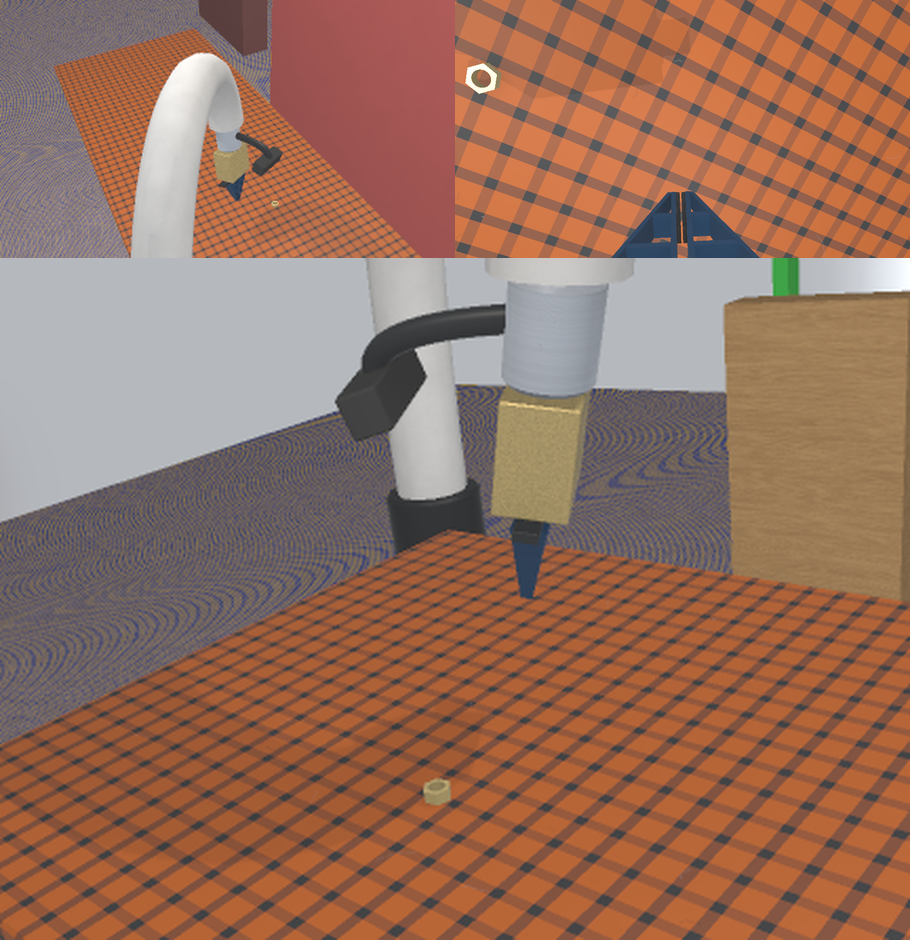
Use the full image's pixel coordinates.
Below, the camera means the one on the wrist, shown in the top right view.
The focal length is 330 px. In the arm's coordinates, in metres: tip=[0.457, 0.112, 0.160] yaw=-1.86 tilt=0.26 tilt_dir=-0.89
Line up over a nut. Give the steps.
Nut: pixel (475, 81)
Spot straight below the gripper: (658, 141)
Gap right in the picture ≈ -0.088 m
Gap up in the picture ≈ 0.039 m
Picture right, in the arm's axes = (cos(yaw), sin(yaw)) = (cos(-1.86), sin(-1.86)) = (-0.285, -0.958)
Picture up, in the arm's axes = (-sin(yaw), cos(yaw)) = (0.958, -0.285)
Move = gap right × picture right + gap up × picture up = -0.088 × (-0.285, -0.958) + 0.039 × (0.958, -0.285) = (0.062, 0.073) m
New position = tip + move = (0.457, 0.112) + (0.062, 0.073) = (0.519, 0.185) m
Distance to move = √(0.062² + 0.073²) = 0.096 m
Lined up before moving (within 0.02 m)? 0.096 ≥ 0.02, so no
